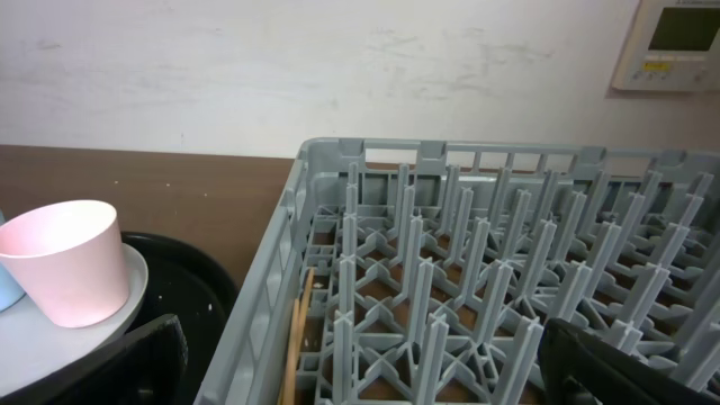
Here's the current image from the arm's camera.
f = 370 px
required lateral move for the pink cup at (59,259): left
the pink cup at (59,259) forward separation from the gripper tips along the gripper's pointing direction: 140 mm
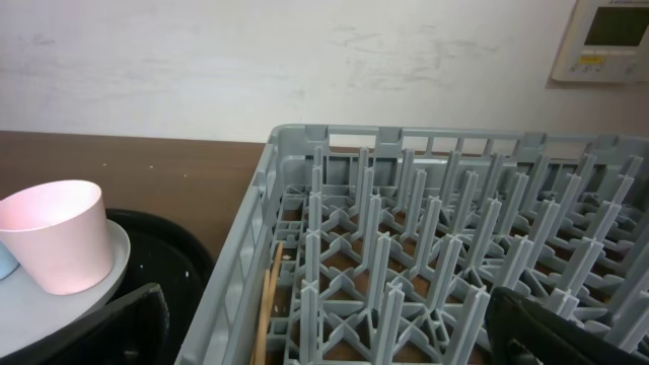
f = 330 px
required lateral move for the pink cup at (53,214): left
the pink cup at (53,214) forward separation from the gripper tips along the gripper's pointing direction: 187 mm
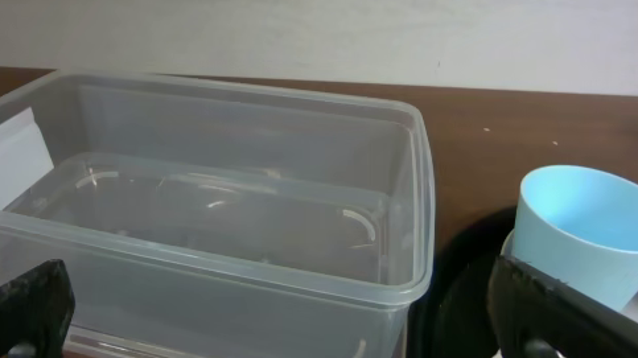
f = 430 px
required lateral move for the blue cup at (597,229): right
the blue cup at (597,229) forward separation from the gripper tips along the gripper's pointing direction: 147 mm
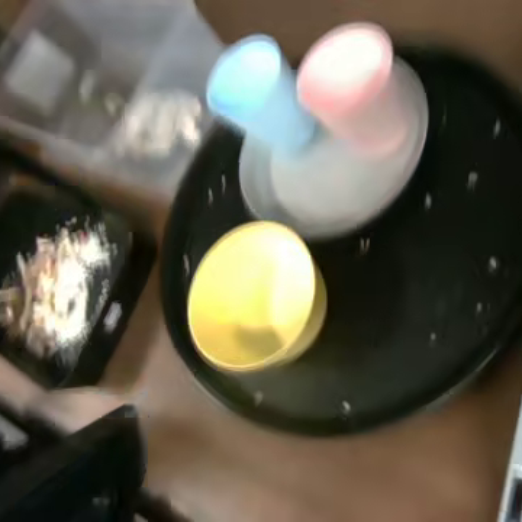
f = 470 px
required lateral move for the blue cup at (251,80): left
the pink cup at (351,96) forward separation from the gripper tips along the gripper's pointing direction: 290 mm
